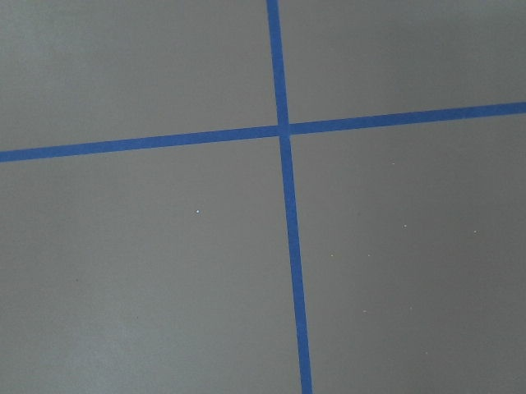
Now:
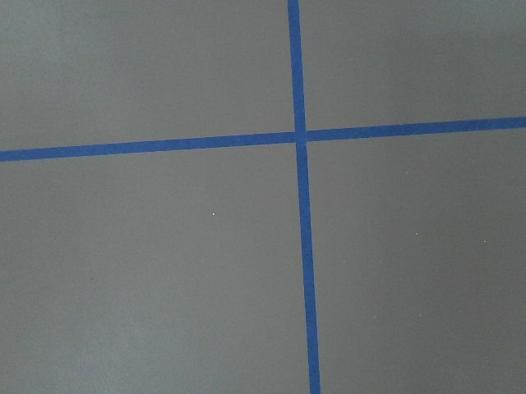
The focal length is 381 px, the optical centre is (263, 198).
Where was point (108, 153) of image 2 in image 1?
[88, 153]
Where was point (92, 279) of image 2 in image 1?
[77, 280]
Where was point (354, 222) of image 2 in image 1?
[341, 216]
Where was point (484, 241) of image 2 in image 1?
[474, 232]
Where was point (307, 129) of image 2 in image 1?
[290, 122]
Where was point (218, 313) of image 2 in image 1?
[205, 311]
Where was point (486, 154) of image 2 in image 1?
[473, 143]
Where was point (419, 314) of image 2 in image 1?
[409, 307]
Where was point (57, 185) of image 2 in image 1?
[38, 187]
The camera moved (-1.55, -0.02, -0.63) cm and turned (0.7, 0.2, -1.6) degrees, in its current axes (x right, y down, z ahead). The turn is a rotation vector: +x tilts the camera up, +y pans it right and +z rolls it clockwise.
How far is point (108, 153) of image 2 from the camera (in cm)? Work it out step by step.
Same point in image 1: (88, 153)
Lens distortion: small
Without the rotation = (88, 153) rotated by (-0.7, -0.2, 1.6) degrees = (88, 153)
Disparity in x = 88 - 108 = -20 px
Pixels from centre = 88 - 263 = -175 px
Depth = (focal length * move right - pixels from centre * move ahead) / disparity = (381 * (-1.55) - (-175) * (-0.63)) / (-20) = (-590.55 - 110.25) / (-20) = -700.8 / (-20) = 35.0 cm
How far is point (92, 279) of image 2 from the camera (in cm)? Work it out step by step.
Same point in image 1: (77, 280)
Lens distortion: small
Without the rotation = (77, 280) rotated by (-0.7, -0.2, 1.6) degrees = (73, 280)
Disparity in x = 73 - 92 = -19 px
Pixels from centre = 73 - 263 = -190 px
Depth = (focal length * move right - pixels from centre * move ahead) / disparity = (381 * (-1.55) - (-190) * (-0.63)) / (-19) = (-590.55 - 119.7) / (-19) = -710.25 / (-19) = 37.4 cm
